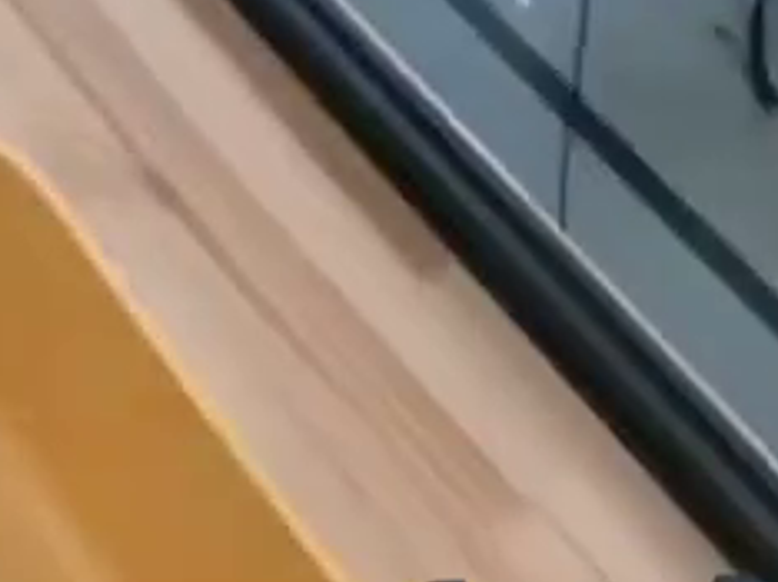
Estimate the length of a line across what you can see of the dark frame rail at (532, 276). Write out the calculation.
Actual size ≈ 2.9 cm
Edges: (503, 303), (571, 240)
Size in pixels = √((571 - 503)² + (303 - 240)²) = 93 px
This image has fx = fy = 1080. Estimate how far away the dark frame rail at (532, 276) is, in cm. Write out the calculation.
Distance from the camera = focal length · actual size / size in pixels = 1080 · 2.9 / 93 = 33.7 cm
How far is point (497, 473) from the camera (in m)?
0.301
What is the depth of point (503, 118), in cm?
179.1
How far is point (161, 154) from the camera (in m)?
0.330
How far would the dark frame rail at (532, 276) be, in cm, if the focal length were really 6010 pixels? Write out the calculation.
Distance from the camera = focal length · actual size / size in pixels = 6010 · 2.9 / 93 = 187.4 cm
